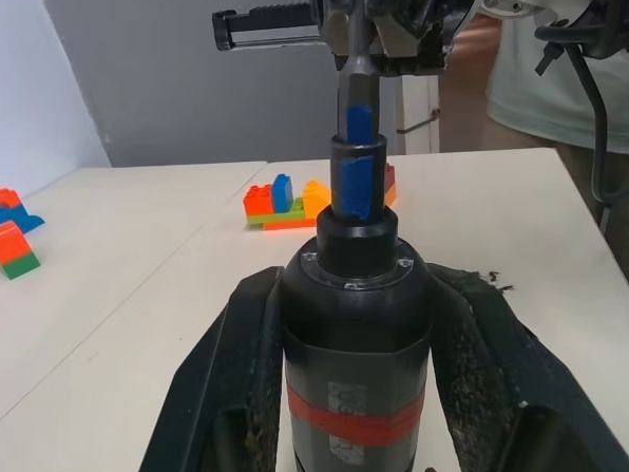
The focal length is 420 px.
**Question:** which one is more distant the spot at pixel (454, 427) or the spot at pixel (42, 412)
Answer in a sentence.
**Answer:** The spot at pixel (42, 412) is farther.

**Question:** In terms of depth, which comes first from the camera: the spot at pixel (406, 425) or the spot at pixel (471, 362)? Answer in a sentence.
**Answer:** The nearer one is the spot at pixel (471, 362).

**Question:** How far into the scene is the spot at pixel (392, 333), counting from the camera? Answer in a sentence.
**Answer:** That's 7.6 centimetres.

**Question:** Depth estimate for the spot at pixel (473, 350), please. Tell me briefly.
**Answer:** Roughly 6.8 centimetres from the viewpoint.

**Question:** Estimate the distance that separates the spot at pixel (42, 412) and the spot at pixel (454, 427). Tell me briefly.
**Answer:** Somewhere around 27.7 centimetres.

